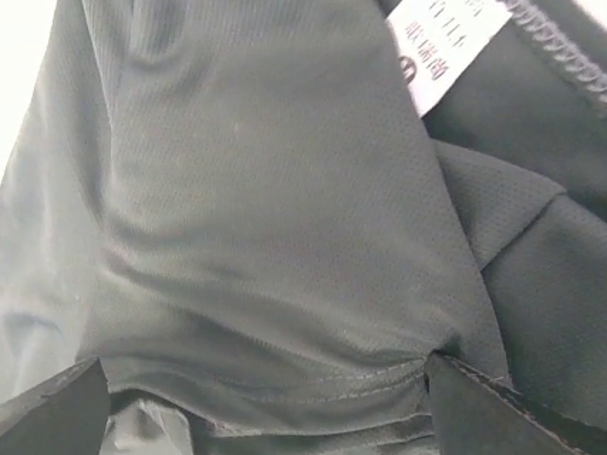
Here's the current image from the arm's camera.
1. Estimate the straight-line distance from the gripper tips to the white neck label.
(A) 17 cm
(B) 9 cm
(B) 9 cm
